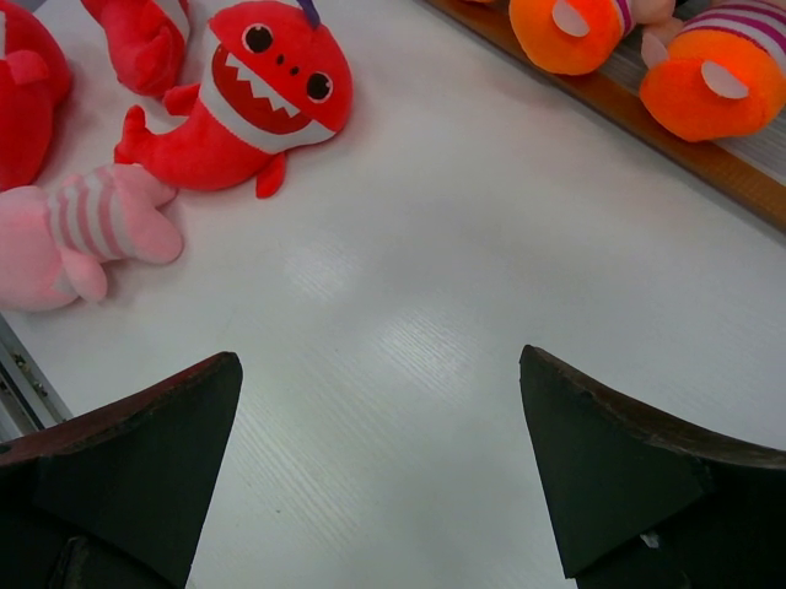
In a mirrored, selfie-style preview of this shot, which way from the pink striped toy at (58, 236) is the orange-footed striped doll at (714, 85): right or left?
left
In the camera image, which way does the gripper travel when it goes straight from the orange-footed striped doll over to the red shark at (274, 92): right or left?
left
If this photo were mirrored horizontally, which would appear on the right, the red shark or the pink striped toy?
the pink striped toy
